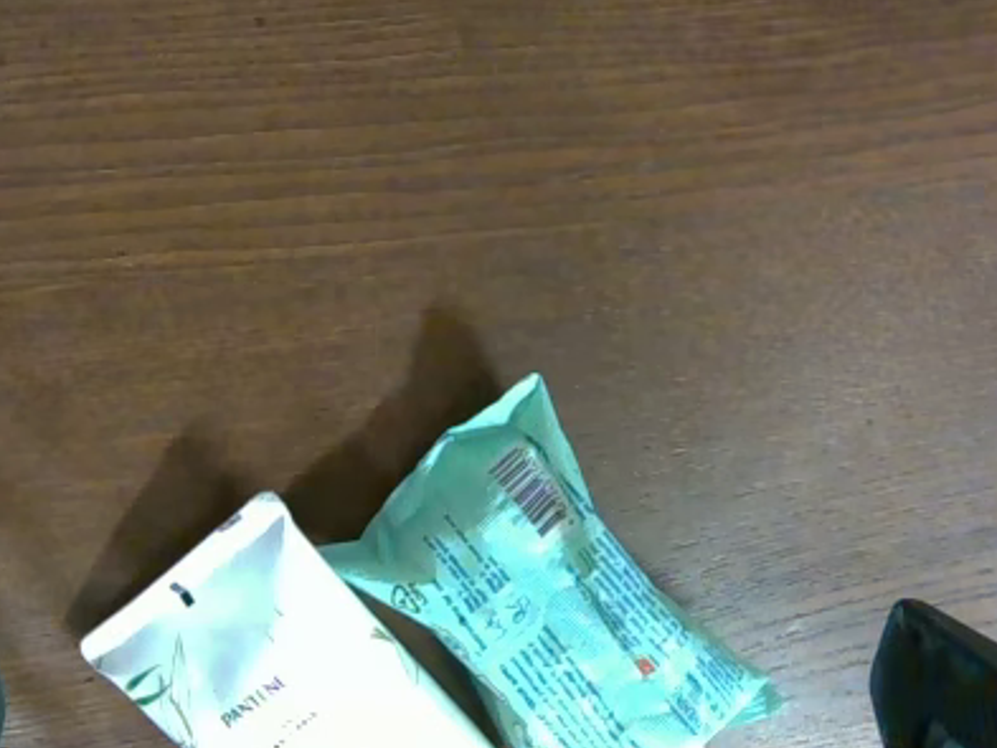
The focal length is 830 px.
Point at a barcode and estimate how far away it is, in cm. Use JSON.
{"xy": [526, 480], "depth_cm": 21.9}
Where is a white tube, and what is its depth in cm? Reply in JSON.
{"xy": [249, 652], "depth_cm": 21.6}
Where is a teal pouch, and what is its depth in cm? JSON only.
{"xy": [485, 554], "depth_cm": 21.4}
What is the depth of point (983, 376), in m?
0.27
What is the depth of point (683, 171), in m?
0.24
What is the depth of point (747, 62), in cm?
24.0
